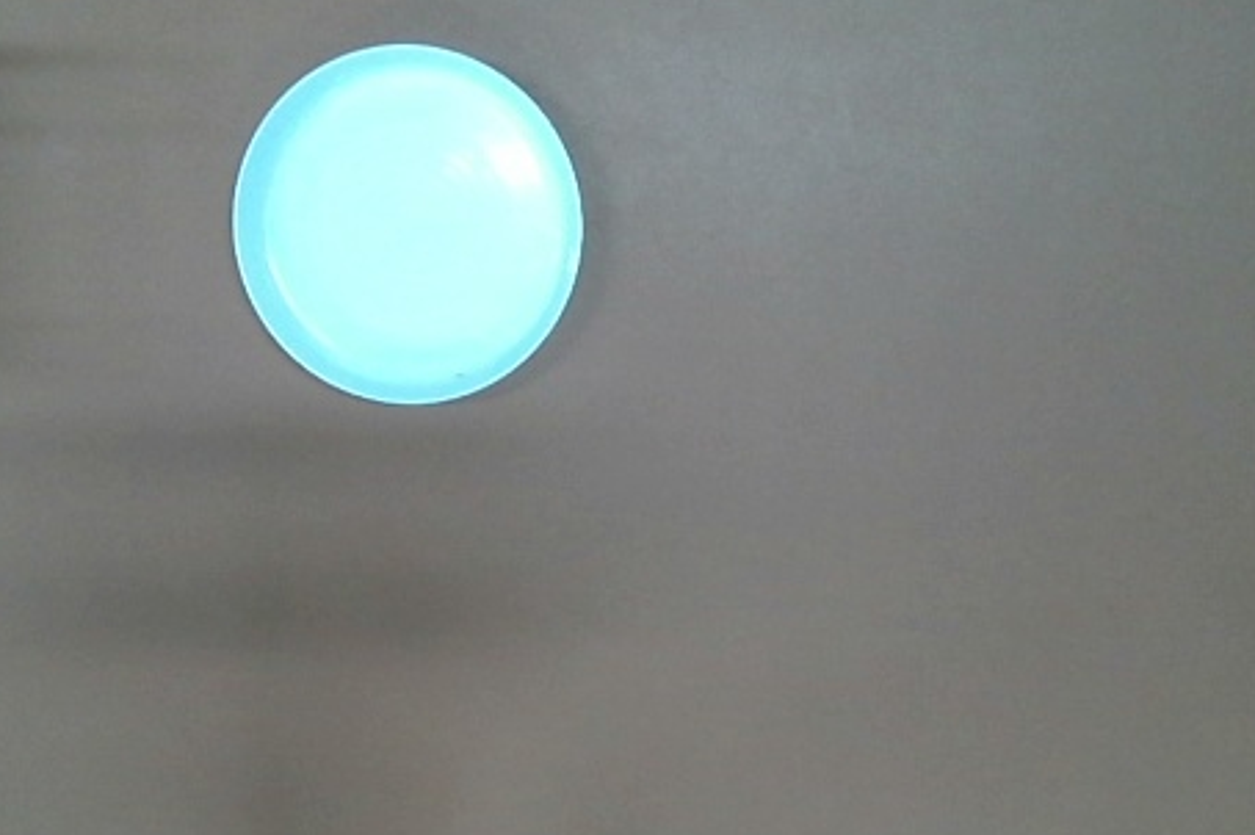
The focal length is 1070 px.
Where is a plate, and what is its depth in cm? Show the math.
Position in the image: (410, 217)
Endpoints: (409, 45), (409, 402)
Size in the image = 402 - 45 = 357 px
Physical size: about 18.3 cm
Depth = focal length * physical size / size in the image = 1070 * 18.3 / 357 = 54.8 cm
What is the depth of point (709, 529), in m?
0.612
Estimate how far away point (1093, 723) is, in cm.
63.5
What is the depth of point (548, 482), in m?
0.608
